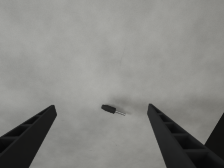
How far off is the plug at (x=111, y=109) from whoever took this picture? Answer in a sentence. The distance between the lens and the plug at (x=111, y=109) is 15.2 cm.
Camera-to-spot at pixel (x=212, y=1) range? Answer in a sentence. The distance between the camera and the spot at pixel (x=212, y=1) comes out to 10.7 cm.
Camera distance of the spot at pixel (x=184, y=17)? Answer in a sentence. Measured from the camera, the spot at pixel (x=184, y=17) is 11.2 cm away.
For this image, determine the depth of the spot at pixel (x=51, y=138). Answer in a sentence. The scene depth at the spot at pixel (x=51, y=138) is 18.3 cm.
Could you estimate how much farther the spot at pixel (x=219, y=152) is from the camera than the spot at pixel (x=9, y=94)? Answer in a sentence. Measured from the camera, the spot at pixel (x=219, y=152) sits behind the spot at pixel (x=9, y=94) by 159.3 cm.
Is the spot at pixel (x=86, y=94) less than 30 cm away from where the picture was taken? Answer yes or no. Yes.
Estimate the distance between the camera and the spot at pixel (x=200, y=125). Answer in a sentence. Judging by eye, the spot at pixel (x=200, y=125) is 18.5 cm from the camera.
